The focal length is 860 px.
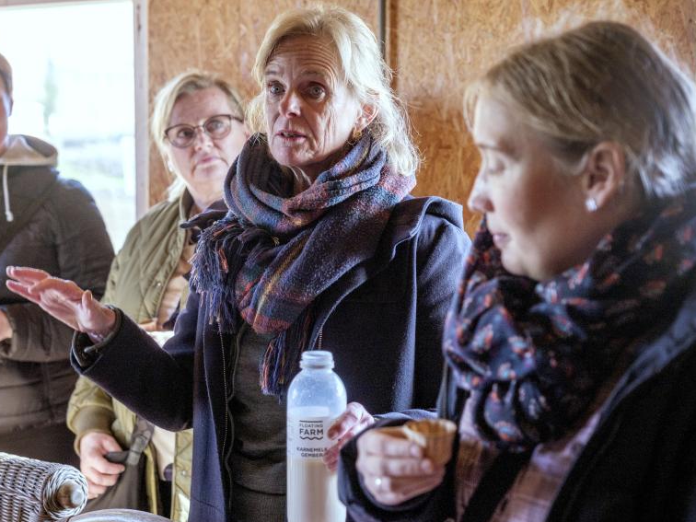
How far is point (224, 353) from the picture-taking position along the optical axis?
157 cm

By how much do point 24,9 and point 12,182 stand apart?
3.54 feet

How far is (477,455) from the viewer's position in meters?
1.02

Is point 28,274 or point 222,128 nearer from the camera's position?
point 28,274

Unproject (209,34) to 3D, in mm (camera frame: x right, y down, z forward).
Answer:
(-468, -766, 2894)

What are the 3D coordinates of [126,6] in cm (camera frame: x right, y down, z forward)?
(-83, -95, 318)

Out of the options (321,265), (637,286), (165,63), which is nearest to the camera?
(637,286)

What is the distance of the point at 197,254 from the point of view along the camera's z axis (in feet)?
5.40

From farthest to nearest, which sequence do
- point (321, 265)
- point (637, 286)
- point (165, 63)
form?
point (165, 63) → point (321, 265) → point (637, 286)

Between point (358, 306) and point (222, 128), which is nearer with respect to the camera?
point (358, 306)

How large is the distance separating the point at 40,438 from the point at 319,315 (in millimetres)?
1361

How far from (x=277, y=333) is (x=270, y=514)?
0.32 m

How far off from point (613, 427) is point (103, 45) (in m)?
2.84

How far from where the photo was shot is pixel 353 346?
1.48 metres

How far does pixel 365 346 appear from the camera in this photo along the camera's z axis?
4.86 feet

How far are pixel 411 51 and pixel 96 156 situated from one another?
1.45 meters

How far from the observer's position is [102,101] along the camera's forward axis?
333cm

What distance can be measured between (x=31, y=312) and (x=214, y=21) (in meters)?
1.16

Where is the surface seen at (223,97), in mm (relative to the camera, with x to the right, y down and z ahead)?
(-345, -453, 2369)

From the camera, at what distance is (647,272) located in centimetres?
92

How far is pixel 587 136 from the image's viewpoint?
925 mm

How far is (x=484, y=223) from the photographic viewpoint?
1069 mm

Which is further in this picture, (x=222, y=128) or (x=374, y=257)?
(x=222, y=128)
